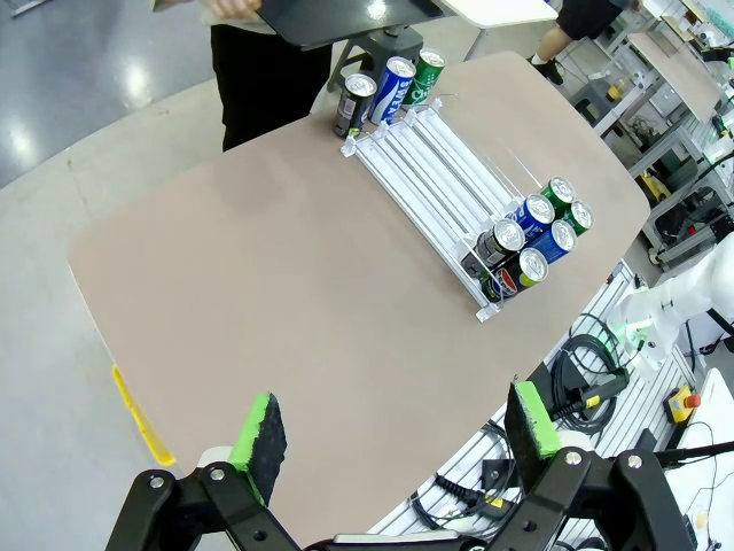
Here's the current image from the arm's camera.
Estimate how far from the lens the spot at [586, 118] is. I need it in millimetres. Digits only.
2421
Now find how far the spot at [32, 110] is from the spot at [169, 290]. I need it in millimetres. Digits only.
1869
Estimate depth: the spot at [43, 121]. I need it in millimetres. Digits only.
1465
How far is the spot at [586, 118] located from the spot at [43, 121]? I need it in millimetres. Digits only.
3225
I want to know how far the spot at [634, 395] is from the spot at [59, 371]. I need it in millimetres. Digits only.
1797
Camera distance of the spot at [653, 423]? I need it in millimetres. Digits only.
859
